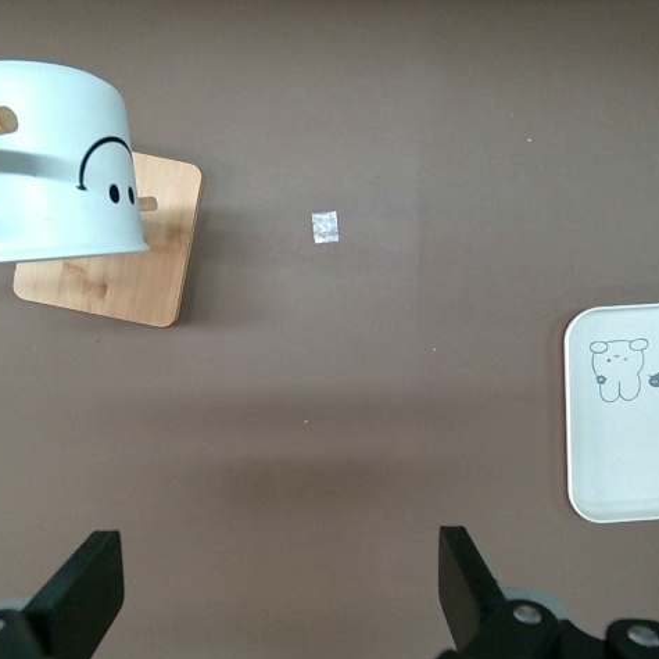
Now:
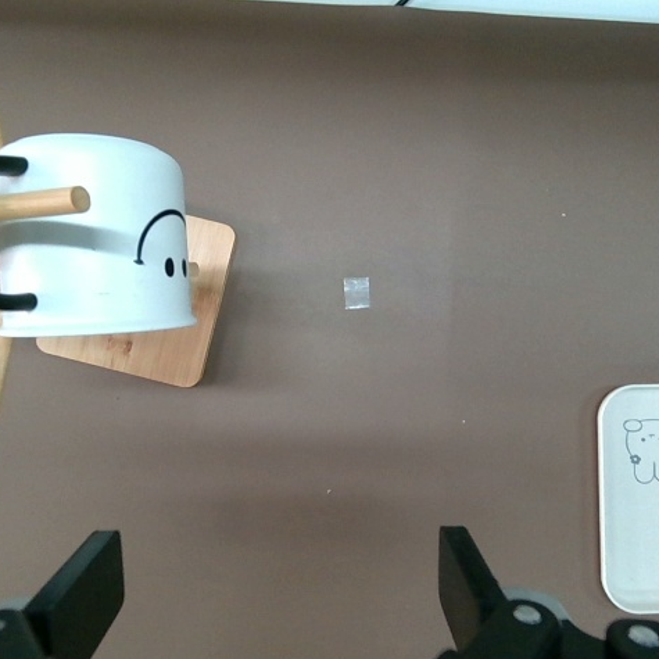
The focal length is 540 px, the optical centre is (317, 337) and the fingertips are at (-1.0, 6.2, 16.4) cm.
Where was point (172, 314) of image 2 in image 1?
[121, 239]
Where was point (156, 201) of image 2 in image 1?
[95, 128]
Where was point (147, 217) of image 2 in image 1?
[87, 143]
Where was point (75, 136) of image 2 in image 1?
[7, 63]
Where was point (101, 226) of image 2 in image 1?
[41, 153]
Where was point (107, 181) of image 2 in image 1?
[42, 107]
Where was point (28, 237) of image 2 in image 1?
out of view
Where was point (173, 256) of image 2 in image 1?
[117, 182]
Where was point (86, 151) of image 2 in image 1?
[18, 78]
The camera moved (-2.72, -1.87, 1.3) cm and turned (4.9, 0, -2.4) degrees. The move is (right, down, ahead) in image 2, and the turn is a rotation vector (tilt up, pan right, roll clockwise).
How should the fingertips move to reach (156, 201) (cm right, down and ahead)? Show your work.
Same point in image 1: (95, 128)
Lens distortion: small
Corrected for the turn = (95, 128) rotated by (-4.9, 0, 2.4) degrees = (109, 171)
Parallax in x = 109 - 156 = -47 px
Pixels from centre = 109 - 317 = -208 px
Depth = (focal length · move right - pixels from centre · move ahead) / parallax = (540 · (-2.72) - (-208) · 1.3) / (-47) = (-1468.8 - (-270.4)) / (-47) = -1198.4 / (-47) = 25.5 cm
Right of the camera = (x - centre x) · depth / focal length = (156 - 317) · 25.5 / 540 = -7.6 cm
Down from the camera = (y - centre y) · depth / focal length = (201 - 337) · 25.5 / 540 = -6.4 cm
From the fingertips = (right, down, depth) - fingertips = (-7.6, -6.4, 25.5) - (-1.0, 6.2, 16.4) = (-6.6, -12.6, 9.1) cm
If I closed now, would that point be between the fingertips? no
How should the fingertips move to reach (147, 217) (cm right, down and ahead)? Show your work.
Same point in image 1: (87, 143)
Lens distortion: small
Corrected for the turn = (87, 143) rotated by (-4.9, 0, 2.4) degrees = (100, 185)
Parallax in x = 100 - 147 = -47 px
Pixels from centre = 100 - 317 = -217 px
Depth = (focal length · move right - pixels from centre · move ahead) / parallax = (540 · (-2.72) - (-217) · 1.3) / (-47) = (-1468.8 - (-282.1)) / (-47) = -1186.7 / (-47) = 25.2 cm
Right of the camera = (x - centre x) · depth / focal length = (147 - 317) · 25.2 / 540 = -7.9 cm
Down from the camera = (y - centre y) · depth / focal length = (217 - 337) · 25.2 / 540 = -5.6 cm
From the fingertips = (right, down, depth) - fingertips = (-7.9, -5.6, 25.2) - (-1.0, 6.2, 16.4) = (-6.9, -11.8, 8.8) cm
If I closed now, would that point be between the fingertips? no
